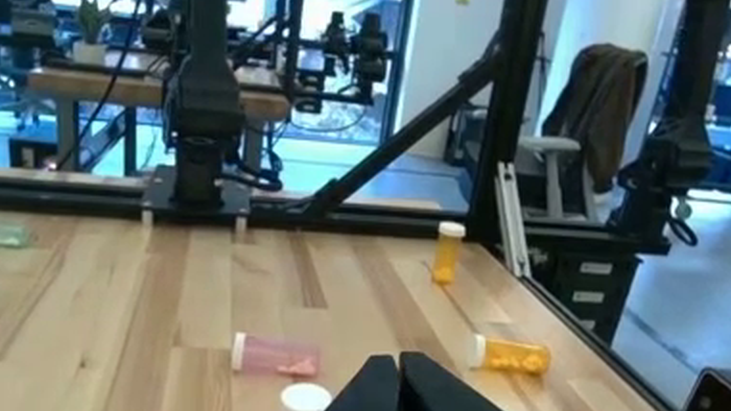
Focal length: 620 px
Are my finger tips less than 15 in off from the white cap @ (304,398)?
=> Yes
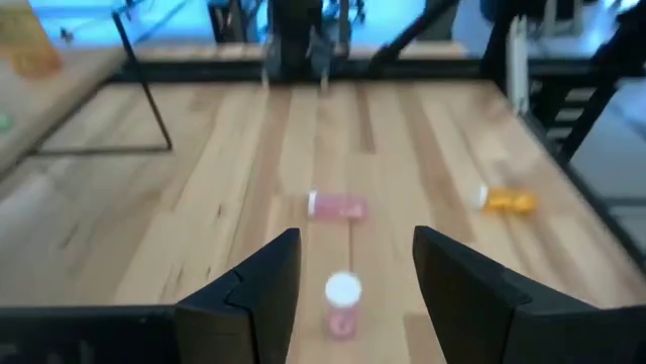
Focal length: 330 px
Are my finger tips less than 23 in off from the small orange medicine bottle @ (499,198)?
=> Yes
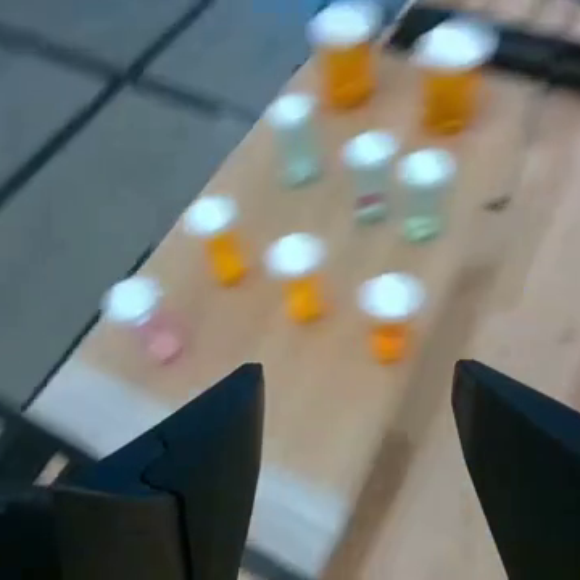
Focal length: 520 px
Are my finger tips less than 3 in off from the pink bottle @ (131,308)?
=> No
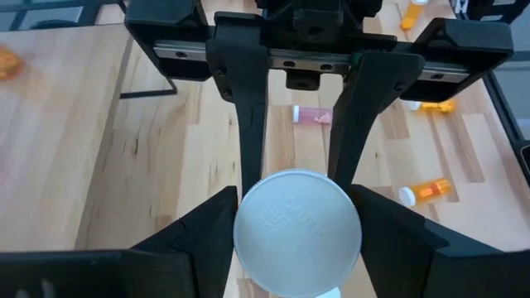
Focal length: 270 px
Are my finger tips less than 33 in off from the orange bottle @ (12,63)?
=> Yes
